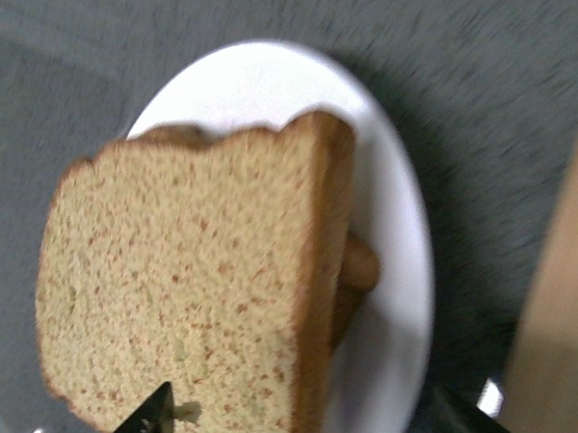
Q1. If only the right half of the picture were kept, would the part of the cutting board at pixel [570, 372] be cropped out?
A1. no

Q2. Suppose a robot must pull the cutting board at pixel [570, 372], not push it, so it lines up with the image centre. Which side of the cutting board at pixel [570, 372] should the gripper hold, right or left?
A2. left

